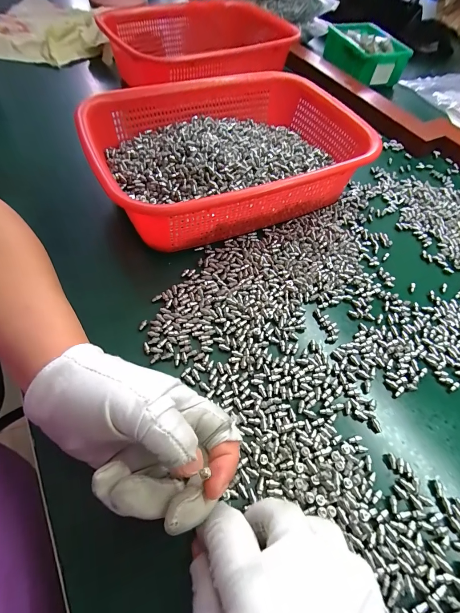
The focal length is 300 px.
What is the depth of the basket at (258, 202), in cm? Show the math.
Endpoints: (99, 183), (360, 117)
Physical span ≈ 30.3 cm
Span in pixels = √((360 - 99)² + (183 - 117)²) = 269 px
Depth = focal length × physical span / span in pixels = 300 × 30.3 / 269 = 33.8 cm
